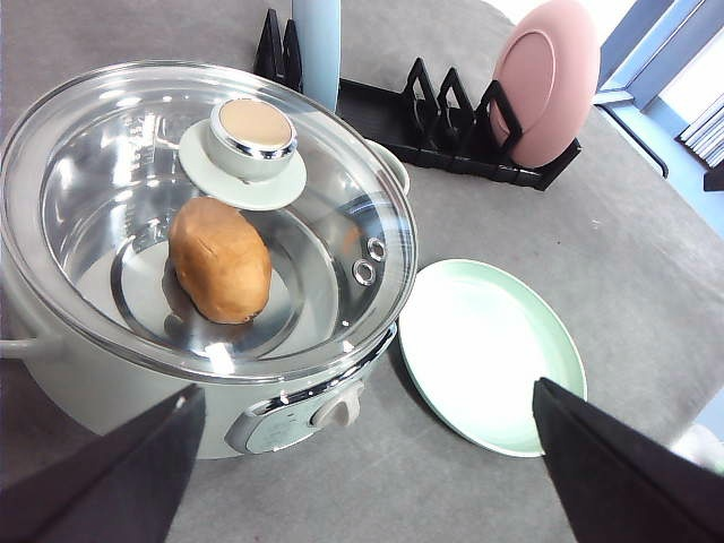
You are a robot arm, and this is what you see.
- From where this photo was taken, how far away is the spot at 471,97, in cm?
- Approx. 80.8 cm
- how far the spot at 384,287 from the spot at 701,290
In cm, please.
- Approx. 61.8 cm
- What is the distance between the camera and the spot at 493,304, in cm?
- Approx. 55.7 cm
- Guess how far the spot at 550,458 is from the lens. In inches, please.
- Approx. 4.6 in
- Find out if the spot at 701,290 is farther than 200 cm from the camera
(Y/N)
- N
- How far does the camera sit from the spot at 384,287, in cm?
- Approx. 33.7 cm
